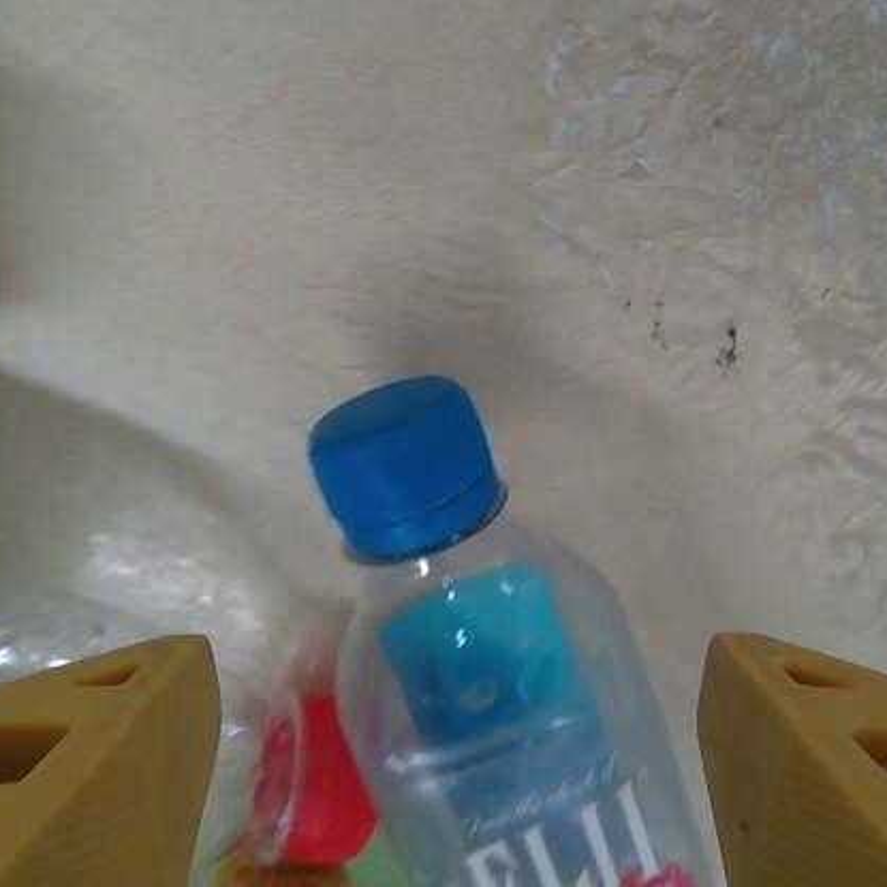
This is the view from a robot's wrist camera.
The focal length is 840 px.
Question: Would tapping the red cap @ x=310, y=789 from the left move it closer to the middle of the image? Return JSON.
Answer: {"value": "yes"}

Question: Which side edge of the image, right or left, would the red cap @ x=310, y=789 reach if pushed sideways along the longest route out? Return JSON.
Answer: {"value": "right"}

